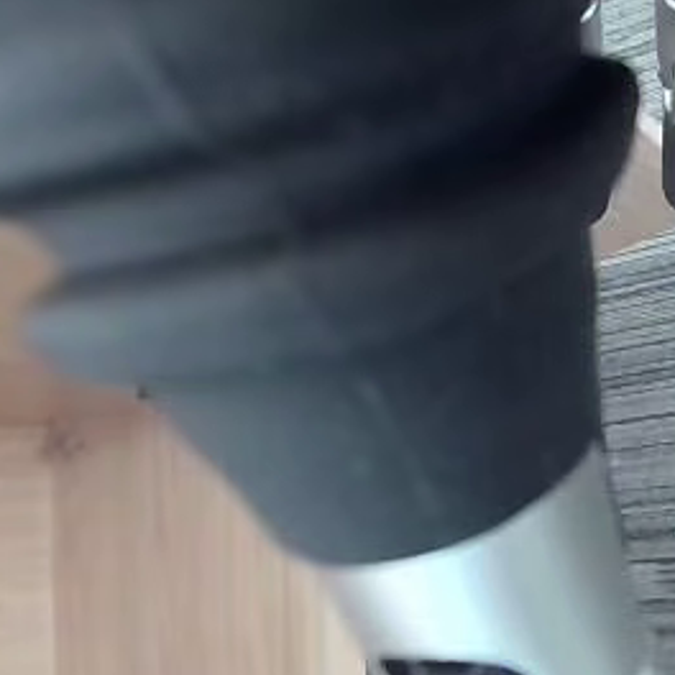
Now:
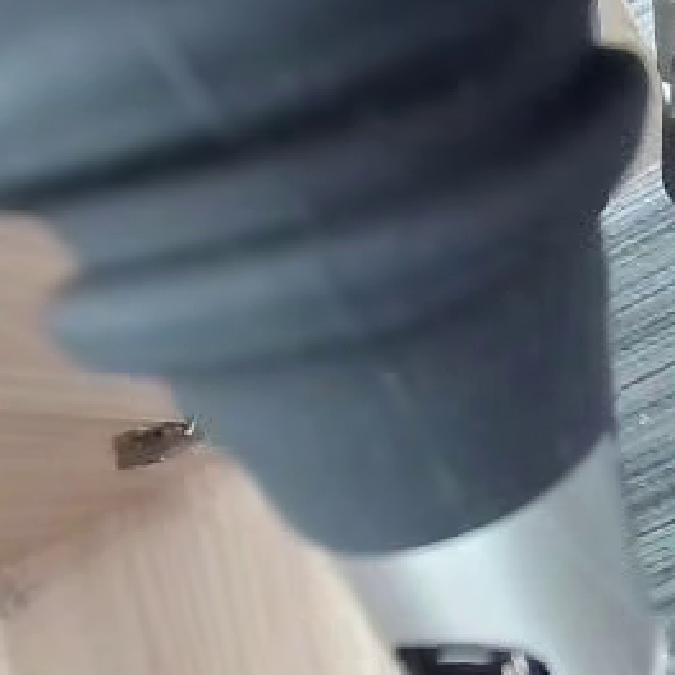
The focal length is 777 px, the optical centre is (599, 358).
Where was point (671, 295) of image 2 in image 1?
[662, 351]
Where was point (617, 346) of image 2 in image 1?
[603, 381]
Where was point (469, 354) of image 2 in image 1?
on the gripper
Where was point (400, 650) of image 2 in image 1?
on the gripper
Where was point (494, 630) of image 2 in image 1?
moved
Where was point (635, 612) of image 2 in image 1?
on the gripper
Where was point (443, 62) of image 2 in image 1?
on the gripper
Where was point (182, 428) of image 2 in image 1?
hidden
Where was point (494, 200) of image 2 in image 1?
on the gripper
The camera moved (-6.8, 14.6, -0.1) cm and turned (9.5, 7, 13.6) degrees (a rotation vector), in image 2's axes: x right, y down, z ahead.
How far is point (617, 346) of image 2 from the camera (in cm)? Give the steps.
Same point in image 1: (603, 381)
Lens distortion: small
With the camera's turn undone = (603, 381) rotated by (-9.5, -7, -13.6) degrees = (529, 521)
Disparity in y = 521 - 346 = 175 px
Pixels from centre = 521 - 358 = 163 px
Depth = (focal length · move down - pixels from centre · move ahead) / disparity = (777 · 14.6 - 163 · (-0.1)) / 175 = (11344.2 - (-16.3)) / 175 = 11360.5 / 175 = 64.9 cm
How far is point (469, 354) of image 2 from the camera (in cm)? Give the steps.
Same point in image 1: it moves with the camera, so can't triangulate
Depth by eye ≈ 5.8 cm
